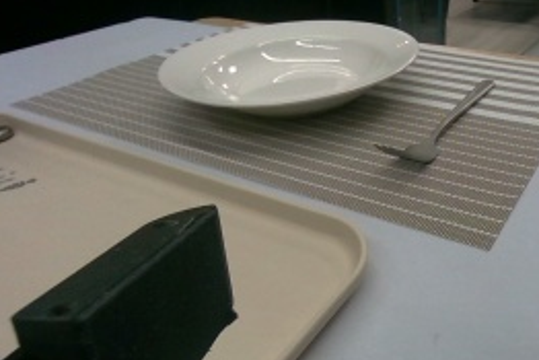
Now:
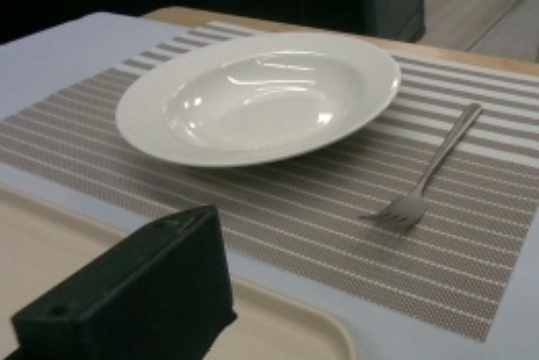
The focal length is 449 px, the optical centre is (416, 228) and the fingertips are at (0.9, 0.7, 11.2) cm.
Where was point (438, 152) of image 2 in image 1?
[450, 114]
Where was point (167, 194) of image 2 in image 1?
[198, 141]
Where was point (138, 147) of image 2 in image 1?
[176, 93]
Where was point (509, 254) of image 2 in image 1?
[515, 187]
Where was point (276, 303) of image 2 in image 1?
[295, 212]
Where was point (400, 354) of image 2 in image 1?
[408, 258]
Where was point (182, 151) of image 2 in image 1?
[215, 99]
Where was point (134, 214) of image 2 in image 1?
[169, 156]
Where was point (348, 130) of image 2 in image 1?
[366, 84]
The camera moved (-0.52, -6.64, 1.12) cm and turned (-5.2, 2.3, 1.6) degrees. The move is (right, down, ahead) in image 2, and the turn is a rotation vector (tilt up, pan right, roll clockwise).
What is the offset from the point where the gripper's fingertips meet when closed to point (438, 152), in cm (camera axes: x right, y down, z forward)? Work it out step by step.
Match in image 1: (450, 114)
Lens distortion: small
With the camera's turn undone = (450, 114) rotated by (5.2, -2.3, -1.6) degrees = (429, 69)
Parallax in y = 69 - 152 = -83 px
Pixels from centre = 69 - 228 = -159 px
Depth = (focal length * move down - pixels from centre * move ahead) / parallax = (449 * (-6.64) - (-159) * 1.12) / (-83) = (-2981.36 - (-178.08)) / (-83) = -2803.28 / (-83) = 33.8 cm
Right of the camera = (x - centre x) * depth / focal length = (438 - 416) * 33.8 / 449 = 1.7 cm
Down from the camera = (y - centre y) * depth / focal length = (152 - 228) * 33.8 / 449 = -5.7 cm
From the fingertips = (right, down, depth) - fingertips = (1.7, -5.7, 33.8) - (0.9, 0.7, 11.2) = (0.8, -6.4, 22.6) cm
Between the fingers? no
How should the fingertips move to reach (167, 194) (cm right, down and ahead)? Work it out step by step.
Match in image 1: (198, 141)
Lens distortion: small
With the camera's turn undone = (198, 141) rotated by (5.2, -2.3, -1.6) degrees = (167, 102)
Parallax in y = 102 - 194 = -92 px
Pixels from centre = 102 - 228 = -126 px
Depth = (focal length * move down - pixels from centre * move ahead) / parallax = (449 * (-6.64) - (-126) * 1.12) / (-92) = (-2981.36 - (-141.12)) / (-92) = -2840.24 / (-92) = 30.9 cm
Right of the camera ~ -17.3 cm
Down from the camera ~ -2.3 cm
From the fingertips = (right, down, depth) - fingertips = (-17.3, -2.3, 30.9) - (0.9, 0.7, 11.2) = (-18.2, -3.0, 19.7) cm
Between the fingers? no
